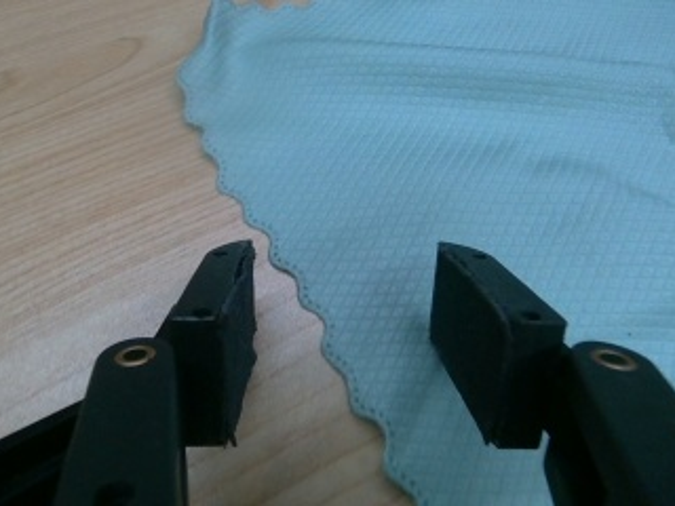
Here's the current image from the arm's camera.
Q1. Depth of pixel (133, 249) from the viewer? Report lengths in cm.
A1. The distance between the lens and pixel (133, 249) is 11 cm.

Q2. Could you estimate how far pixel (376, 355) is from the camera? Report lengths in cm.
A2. Along the camera's viewing axis, pixel (376, 355) is 11 cm out.

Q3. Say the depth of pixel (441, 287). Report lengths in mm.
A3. Along the camera's viewing axis, pixel (441, 287) is 92 mm out.

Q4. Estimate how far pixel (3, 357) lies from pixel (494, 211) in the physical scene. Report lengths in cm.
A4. The distance from pixel (494, 211) to pixel (3, 357) is 13 cm.

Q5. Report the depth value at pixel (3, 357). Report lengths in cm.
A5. Measured from the camera, pixel (3, 357) is 10 cm away.

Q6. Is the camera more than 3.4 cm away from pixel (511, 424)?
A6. Yes.

